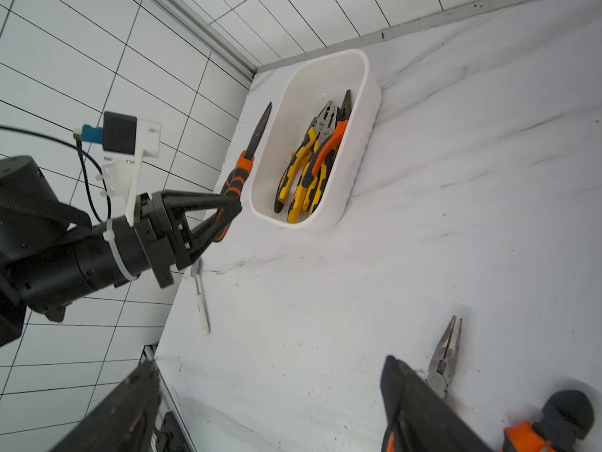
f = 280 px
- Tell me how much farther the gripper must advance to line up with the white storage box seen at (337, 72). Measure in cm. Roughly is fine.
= 43
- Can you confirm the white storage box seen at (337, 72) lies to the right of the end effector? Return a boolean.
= True
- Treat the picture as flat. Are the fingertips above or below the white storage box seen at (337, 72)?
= Below
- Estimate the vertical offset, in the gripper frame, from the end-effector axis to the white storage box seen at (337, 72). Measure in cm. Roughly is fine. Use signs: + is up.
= 8
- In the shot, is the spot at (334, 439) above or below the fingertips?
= Below
